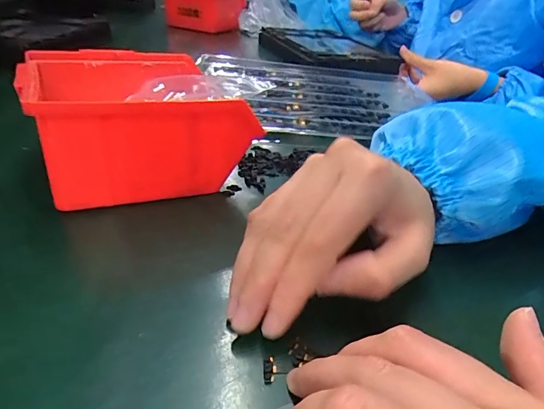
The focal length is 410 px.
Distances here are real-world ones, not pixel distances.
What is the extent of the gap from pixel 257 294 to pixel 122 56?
0.237m

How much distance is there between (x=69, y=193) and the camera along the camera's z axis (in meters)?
0.239

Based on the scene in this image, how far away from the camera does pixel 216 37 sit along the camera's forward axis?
2.673 ft

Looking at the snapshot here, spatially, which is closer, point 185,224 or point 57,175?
point 57,175

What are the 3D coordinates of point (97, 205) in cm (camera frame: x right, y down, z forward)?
(-10.4, 0.1, 24.9)

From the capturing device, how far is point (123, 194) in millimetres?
252

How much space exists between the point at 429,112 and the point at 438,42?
1.844 feet

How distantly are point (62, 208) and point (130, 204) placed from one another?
3.6 centimetres

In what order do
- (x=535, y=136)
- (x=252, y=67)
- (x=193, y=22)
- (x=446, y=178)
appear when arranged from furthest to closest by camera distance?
(x=193, y=22), (x=252, y=67), (x=535, y=136), (x=446, y=178)

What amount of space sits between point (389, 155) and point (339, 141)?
61 mm

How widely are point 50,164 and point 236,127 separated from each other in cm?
10.5

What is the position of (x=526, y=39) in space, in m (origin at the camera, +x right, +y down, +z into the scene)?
(0.371, -0.240, 0.595)

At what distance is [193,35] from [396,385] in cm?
81.5

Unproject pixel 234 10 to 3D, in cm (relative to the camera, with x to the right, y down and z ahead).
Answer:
(-7.1, -37.2, 81.0)

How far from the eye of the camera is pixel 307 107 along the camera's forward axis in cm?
41.3

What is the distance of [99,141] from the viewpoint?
230mm

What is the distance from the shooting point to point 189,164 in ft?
0.847

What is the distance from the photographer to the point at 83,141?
22.7 centimetres

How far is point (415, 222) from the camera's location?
0.186m

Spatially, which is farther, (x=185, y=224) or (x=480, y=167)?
(x=185, y=224)

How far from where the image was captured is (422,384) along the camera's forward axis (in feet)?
0.354

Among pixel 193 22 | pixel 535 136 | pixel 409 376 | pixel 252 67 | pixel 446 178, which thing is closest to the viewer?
pixel 409 376
